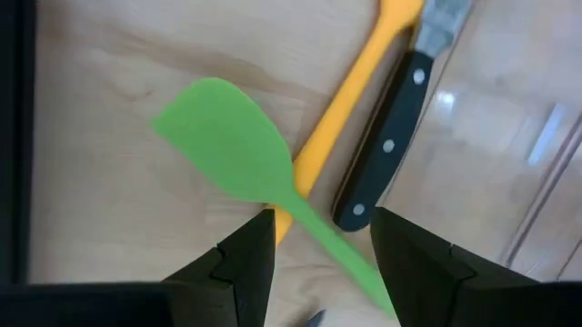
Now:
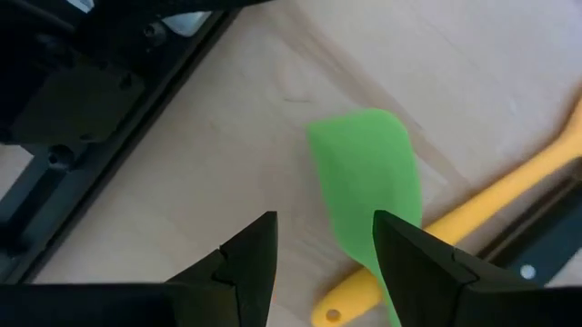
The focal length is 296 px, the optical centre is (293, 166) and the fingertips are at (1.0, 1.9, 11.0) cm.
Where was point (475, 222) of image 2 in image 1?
[340, 124]
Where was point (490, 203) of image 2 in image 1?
[345, 102]
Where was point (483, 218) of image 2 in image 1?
[345, 117]
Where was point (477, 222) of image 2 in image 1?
[342, 123]
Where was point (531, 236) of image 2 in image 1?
[384, 115]
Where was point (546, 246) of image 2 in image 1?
[398, 118]
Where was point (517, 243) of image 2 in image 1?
[376, 125]
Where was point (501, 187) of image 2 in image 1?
[349, 84]
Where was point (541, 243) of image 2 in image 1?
[392, 117]
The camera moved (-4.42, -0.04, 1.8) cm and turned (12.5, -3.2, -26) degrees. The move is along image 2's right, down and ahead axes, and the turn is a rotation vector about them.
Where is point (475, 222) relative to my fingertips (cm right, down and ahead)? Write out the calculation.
Match in image 1: (340, 124)
Lens distortion: small
Corrected for the turn = (340, 124) rotated by (-12.5, 3.2, 26) degrees = (356, 216)
Shift in x = 356 - 475 = -119 px
Pixels from centre = 356 - 293 = 63 px
Depth = (focal length · move right - pixels from centre · move ahead) / shift = (296 · (-4.42) - 63 · 1.8) / (-119) = (-1308.32 - 113.4) / (-119) = -1421.72 / (-119) = 11.9 cm
Right of the camera = (x - centre x) · depth / focal length = (475 - 293) · 11.9 / 296 = 7.3 cm
Down from the camera = (y - centre y) · depth / focal length = (222 - 166) · 11.9 / 296 = 2.3 cm
Offset = (right, down, depth) - fingertips = (7.3, 2.3, 11.9) - (1.0, 1.9, 11.0) = (6.3, 0.4, 0.9) cm
Would closing now pinch that exact spot? no
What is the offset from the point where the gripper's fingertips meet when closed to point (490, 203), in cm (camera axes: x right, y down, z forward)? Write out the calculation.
Match in image 1: (345, 102)
Lens distortion: small
Corrected for the turn = (345, 102) rotated by (-12.5, 3.2, 26) degrees = (369, 198)
Shift in x = 369 - 490 = -121 px
Pixels from centre = 369 - 293 = 76 px
Depth = (focal length · move right - pixels from centre · move ahead) / shift = (296 · (-4.42) - 76 · 1.8) / (-121) = (-1308.32 - 136.8) / (-121) = -1445.12 / (-121) = 11.9 cm
Right of the camera = (x - centre x) · depth / focal length = (490 - 293) · 11.9 / 296 = 7.9 cm
Down from the camera = (y - centre y) · depth / focal length = (203 - 166) · 11.9 / 296 = 1.5 cm
Offset = (right, down, depth) - fingertips = (7.9, 1.5, 11.9) - (1.0, 1.9, 11.0) = (6.9, -0.4, 0.9) cm
Would closing now pinch that exact spot? no
